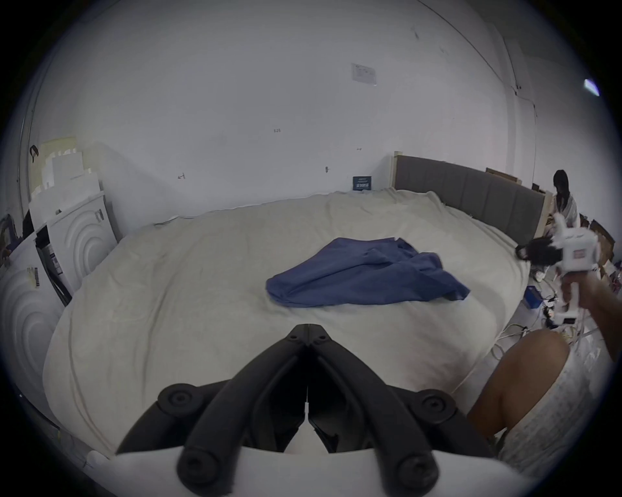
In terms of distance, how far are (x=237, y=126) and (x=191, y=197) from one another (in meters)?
0.537

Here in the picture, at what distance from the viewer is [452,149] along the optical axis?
1529mm

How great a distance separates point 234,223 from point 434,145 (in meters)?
1.979

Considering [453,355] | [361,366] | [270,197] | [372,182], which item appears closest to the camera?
[361,366]

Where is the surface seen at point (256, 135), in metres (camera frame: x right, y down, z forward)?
(-0.341, -0.704, 0.965)

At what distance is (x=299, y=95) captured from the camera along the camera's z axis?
0.914 meters

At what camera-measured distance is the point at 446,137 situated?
142.3cm

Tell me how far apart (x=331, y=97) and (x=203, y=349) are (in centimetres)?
145.7

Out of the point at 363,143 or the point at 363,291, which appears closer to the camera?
the point at 363,291

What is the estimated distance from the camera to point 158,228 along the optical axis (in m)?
0.784

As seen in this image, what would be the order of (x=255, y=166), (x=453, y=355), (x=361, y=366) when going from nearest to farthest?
(x=361, y=366), (x=453, y=355), (x=255, y=166)

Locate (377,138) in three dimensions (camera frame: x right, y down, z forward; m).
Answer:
(0.519, -0.871, 1.225)

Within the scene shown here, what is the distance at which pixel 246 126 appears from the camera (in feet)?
3.005

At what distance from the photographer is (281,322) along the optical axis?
1.111 feet

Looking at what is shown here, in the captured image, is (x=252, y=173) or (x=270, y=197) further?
(x=270, y=197)

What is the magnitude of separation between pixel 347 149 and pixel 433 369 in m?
1.351

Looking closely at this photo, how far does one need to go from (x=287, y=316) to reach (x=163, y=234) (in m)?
0.805

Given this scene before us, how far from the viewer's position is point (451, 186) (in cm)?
85.1

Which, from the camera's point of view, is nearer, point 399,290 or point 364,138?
point 399,290

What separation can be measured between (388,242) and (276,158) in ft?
2.914

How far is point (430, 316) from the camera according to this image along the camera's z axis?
0.330 meters

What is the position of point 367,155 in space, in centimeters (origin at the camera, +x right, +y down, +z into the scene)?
(43.6, -72.6, 127.0)

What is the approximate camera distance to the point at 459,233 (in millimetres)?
659
